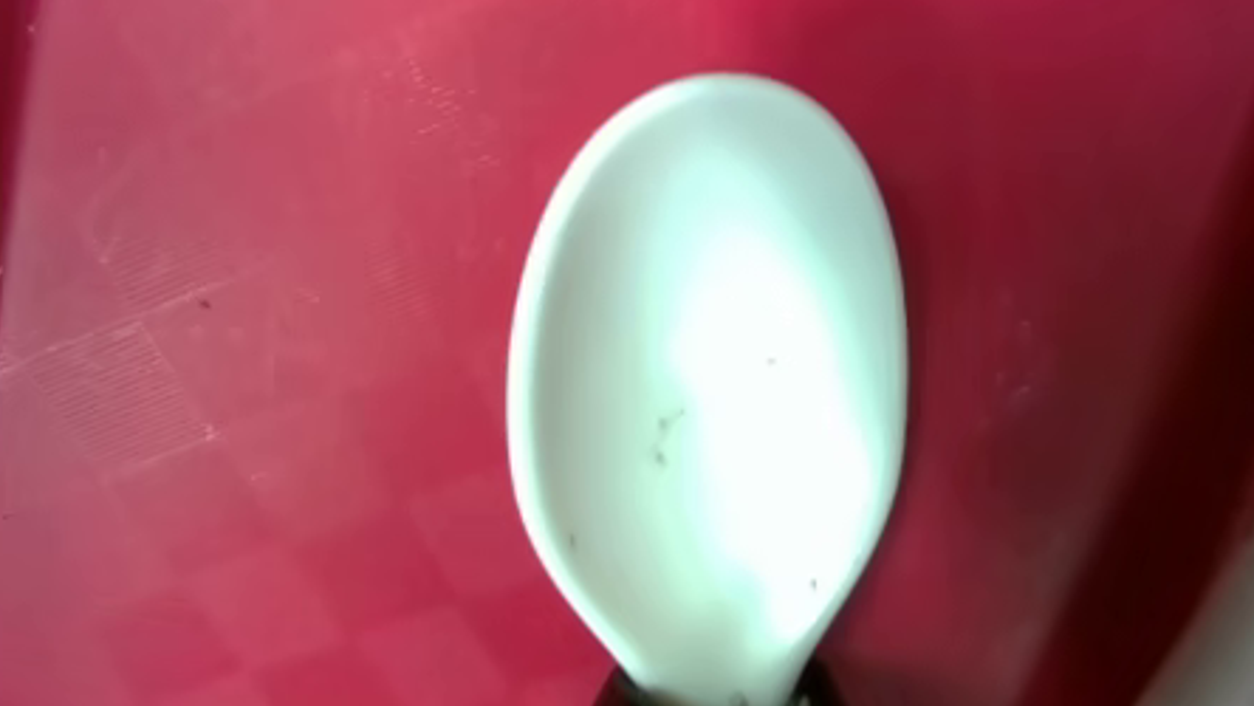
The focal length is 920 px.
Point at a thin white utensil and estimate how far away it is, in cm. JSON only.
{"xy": [710, 328], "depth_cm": 7.9}
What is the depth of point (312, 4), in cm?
7.1
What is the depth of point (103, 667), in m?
0.095
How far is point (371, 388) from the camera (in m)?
0.084
